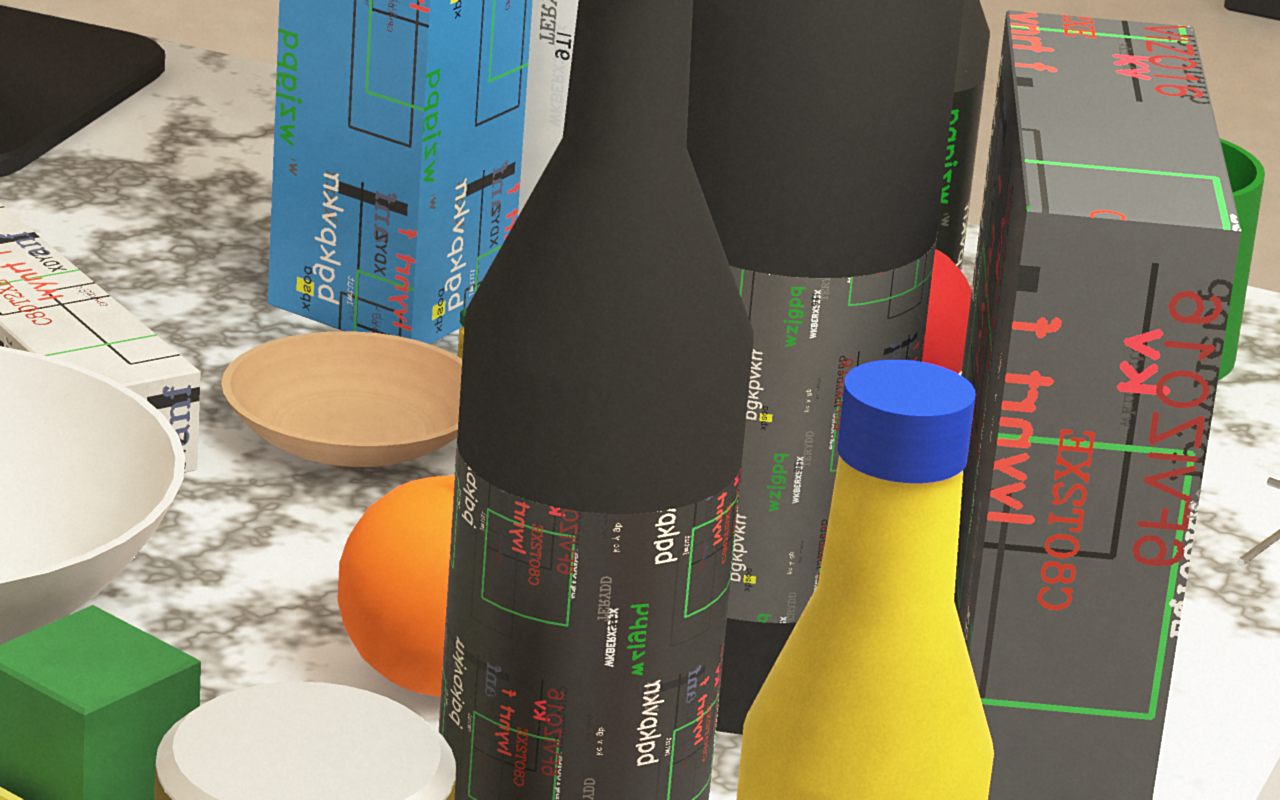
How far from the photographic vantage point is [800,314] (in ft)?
3.709

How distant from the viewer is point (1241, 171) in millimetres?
1465

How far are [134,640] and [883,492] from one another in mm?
323

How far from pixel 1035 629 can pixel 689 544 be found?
0.154m

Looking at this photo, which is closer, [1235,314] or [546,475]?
[546,475]

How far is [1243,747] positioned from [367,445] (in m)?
0.314

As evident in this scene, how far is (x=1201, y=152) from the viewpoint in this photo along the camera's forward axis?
1110 millimetres

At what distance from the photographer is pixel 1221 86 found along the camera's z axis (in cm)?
362.3

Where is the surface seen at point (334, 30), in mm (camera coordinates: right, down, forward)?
(-111, -134, 1394)

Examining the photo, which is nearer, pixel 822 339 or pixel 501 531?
pixel 501 531

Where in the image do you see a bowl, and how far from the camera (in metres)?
[348,396], 1.379 metres

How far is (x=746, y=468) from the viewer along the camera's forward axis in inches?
45.39

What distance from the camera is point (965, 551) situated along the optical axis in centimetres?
117.3

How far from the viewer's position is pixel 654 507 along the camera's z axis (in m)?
0.992

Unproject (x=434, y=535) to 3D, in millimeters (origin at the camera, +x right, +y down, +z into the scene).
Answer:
(-62, 41, 1165)

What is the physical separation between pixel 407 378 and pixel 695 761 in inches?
14.60

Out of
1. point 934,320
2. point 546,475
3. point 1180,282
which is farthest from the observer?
point 934,320

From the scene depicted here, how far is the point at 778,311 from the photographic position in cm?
113.0
